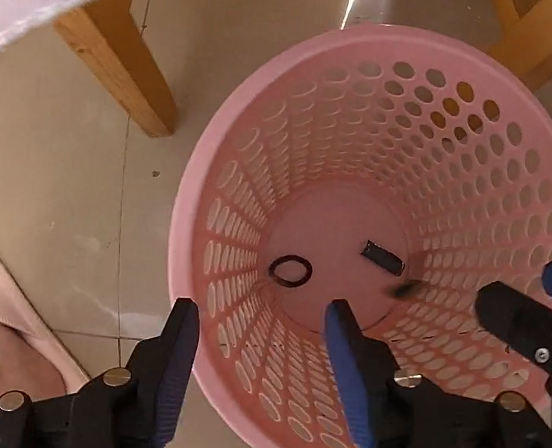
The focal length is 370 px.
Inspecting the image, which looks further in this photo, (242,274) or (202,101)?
(202,101)

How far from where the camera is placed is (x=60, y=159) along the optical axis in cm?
36.4

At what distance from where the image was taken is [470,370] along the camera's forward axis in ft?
0.73

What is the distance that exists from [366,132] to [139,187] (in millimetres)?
239

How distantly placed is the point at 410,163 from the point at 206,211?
0.669ft

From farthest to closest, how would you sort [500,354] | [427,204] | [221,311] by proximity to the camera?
[427,204] > [500,354] > [221,311]

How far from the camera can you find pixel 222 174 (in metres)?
0.17

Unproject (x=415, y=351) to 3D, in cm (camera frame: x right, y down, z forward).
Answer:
(12.1, 11.1, 28.9)

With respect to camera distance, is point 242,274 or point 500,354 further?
point 242,274

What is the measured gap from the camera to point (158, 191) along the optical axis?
1.217ft

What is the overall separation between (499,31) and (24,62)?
2.218 feet

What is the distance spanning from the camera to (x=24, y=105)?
365 millimetres

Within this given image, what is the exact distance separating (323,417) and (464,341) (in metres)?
0.13

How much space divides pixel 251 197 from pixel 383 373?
17.9 cm

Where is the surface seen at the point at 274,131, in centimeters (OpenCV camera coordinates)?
(-0.1, -5.4, 20.7)

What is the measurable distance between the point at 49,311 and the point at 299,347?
27.7cm

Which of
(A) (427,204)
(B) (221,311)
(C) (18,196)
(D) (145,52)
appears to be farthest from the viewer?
(C) (18,196)

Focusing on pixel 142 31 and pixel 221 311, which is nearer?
pixel 221 311

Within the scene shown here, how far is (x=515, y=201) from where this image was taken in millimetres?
218

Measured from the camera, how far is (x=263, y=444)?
0.14 metres

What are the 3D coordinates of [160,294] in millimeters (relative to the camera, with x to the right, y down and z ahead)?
(-119, 74, 362)

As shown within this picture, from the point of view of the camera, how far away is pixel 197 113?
38.1cm

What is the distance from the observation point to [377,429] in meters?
0.07
